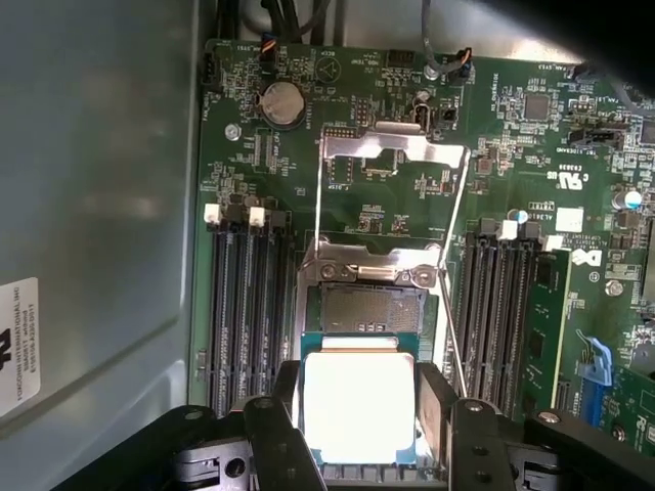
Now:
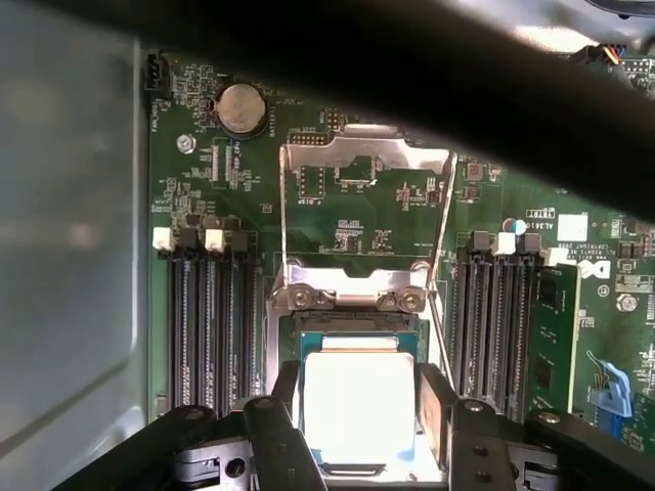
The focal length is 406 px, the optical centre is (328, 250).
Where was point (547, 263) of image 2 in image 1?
[544, 249]
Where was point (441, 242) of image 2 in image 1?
[452, 228]
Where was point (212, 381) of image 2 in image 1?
[247, 340]
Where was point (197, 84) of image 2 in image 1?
[244, 80]
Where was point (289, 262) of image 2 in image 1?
[319, 239]
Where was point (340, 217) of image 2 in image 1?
[364, 202]
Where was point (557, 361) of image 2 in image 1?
[548, 333]
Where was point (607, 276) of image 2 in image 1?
[598, 264]
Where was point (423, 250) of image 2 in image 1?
[436, 233]
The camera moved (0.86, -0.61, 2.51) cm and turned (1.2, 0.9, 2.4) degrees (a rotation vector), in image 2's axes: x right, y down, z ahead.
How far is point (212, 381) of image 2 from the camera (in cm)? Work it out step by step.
Match in image 1: (247, 340)
Lens distortion: small
Without the rotation = (247, 340) rotated by (-1.2, -0.9, -2.4) degrees = (244, 353)
Parallax in x = 244 - 212 = 32 px
Pixels from centre = 244 - 328 = -84 px
Depth = (focal length * move right - pixels from centre * move ahead) / parallax = (406 * 0.86 - (-84) * 2.51) / 32 = (349.16 - (-210.84)) / 32 = 560 / 32 = 17.5 cm
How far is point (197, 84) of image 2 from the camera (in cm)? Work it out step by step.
Match in image 1: (244, 80)
Lens distortion: small
Without the rotation = (244, 80) rotated by (-1.2, -0.9, -2.4) degrees = (231, 93)
Parallax in x = 231 - 197 = 34 px
Pixels from centre = 231 - 328 = -97 px
Depth = (focal length * move right - pixels from centre * move ahead) / parallax = (406 * 0.86 - (-97) * 2.51) / 34 = (349.16 - (-243.47)) / 34 = 592.63 / 34 = 17.4 cm
